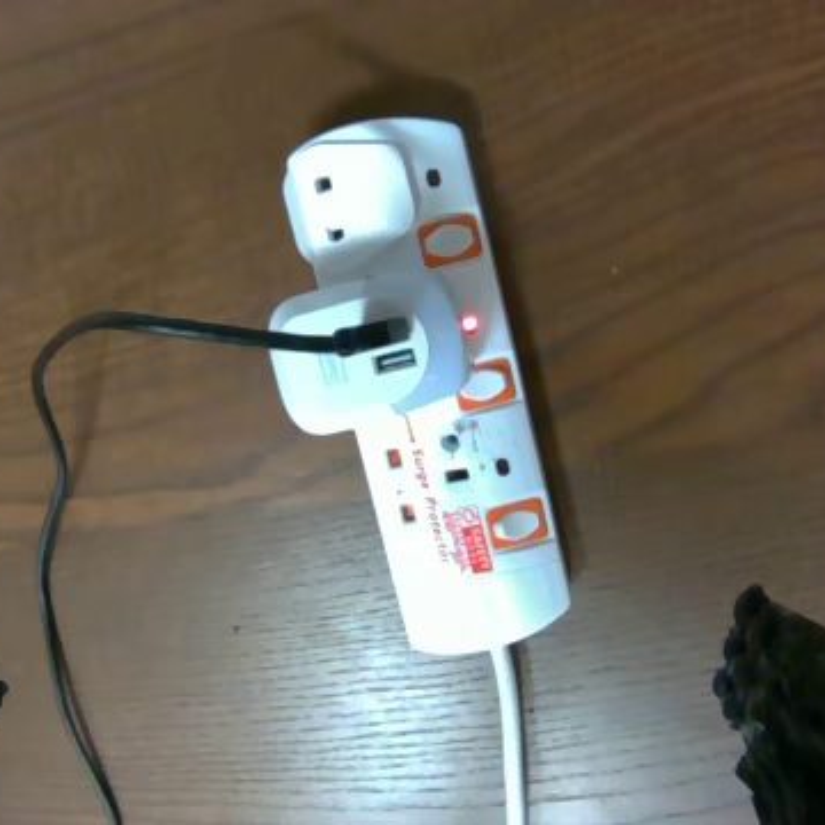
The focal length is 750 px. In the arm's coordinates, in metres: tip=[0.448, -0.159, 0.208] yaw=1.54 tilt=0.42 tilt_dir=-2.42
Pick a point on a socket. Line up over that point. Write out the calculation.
Socket: pixel (452, 390)
Where the gripper would land: (478, 439)
Offset right in the picture: about -0.007 m
Offset up in the picture: about 0.021 m
Picture right, in the arm's axes = (cos(yaw), sin(yaw)) = (cos(1.54), sin(1.54)) = (0.031, 1.000)
Picture up, in the arm's axes = (-sin(yaw), cos(yaw)) = (-1.000, 0.031)
Move = offset right * picture right + offset up * picture up = -0.007 * (0.031, 1.000) + 0.021 * (-1.000, 0.031) = (-0.021, -0.006) m
Target = tip + move = (0.448, -0.159) + (-0.021, -0.006) = (0.427, -0.165) m
Length of the move = sqrt((-0.021)^2 + (-0.006)^2) = 0.022 m
Lined up to begin with (within 0.02 m)? 0.022 >= 0.02, so no
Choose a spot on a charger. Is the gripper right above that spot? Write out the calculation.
Charger: pixel (60, 461)
Where the gripper would land: (478, 439)
Offset right in the picture: about -0.203 m
Offset up in the picture: about -0.025 m
Picture right, in the arm's axes = (cos(yaw), sin(yaw)) = (cos(1.54), sin(1.54)) = (0.031, 1.000)
Picture up, in the arm's axes = (-sin(yaw), cos(yaw)) = (-1.000, 0.031)
Move = offset right * picture right + offset up * picture up = -0.203 * (0.031, 1.000) + (-0.025) * (-1.000, 0.031) = (0.019, -0.204) m
Target = tip + move = (0.448, -0.159) + (0.019, -0.204) = (0.467, -0.363) m
Length of the move = sqrt(0.019^2 + (-0.204)^2) = 0.205 m
Lined up (within 0.02 m)? 0.205 >= 0.02, so no
